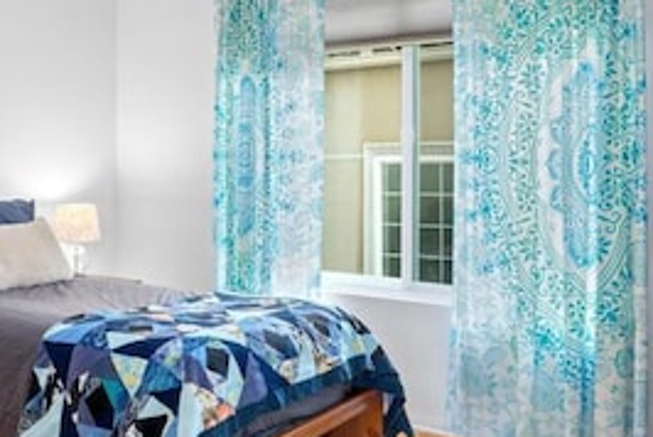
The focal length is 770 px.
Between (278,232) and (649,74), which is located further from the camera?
(278,232)

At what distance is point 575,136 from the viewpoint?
3.23 meters

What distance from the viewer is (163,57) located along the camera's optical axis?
4288 millimetres

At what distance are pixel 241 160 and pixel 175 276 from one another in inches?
32.8

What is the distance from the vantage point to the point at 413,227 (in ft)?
12.6

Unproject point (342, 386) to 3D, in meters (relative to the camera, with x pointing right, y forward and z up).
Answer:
(0.03, 2.64, -0.55)

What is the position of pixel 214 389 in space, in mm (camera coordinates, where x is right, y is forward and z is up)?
(-298, 2021, -443)

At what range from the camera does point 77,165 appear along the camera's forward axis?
419cm

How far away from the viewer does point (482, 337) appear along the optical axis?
136 inches

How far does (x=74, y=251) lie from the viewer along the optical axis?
12.9 ft

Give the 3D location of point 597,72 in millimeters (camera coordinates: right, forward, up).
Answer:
(979, 3177, 556)

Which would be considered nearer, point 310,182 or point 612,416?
point 612,416

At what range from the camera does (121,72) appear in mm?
4434

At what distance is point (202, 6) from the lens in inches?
164

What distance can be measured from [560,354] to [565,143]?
0.81 meters

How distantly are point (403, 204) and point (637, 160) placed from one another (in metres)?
1.04

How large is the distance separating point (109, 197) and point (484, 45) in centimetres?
227

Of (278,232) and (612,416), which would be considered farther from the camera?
(278,232)

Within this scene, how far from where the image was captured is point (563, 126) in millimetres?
3252

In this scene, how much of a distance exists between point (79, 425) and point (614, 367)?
6.71 feet

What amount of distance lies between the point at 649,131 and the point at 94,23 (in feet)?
9.32
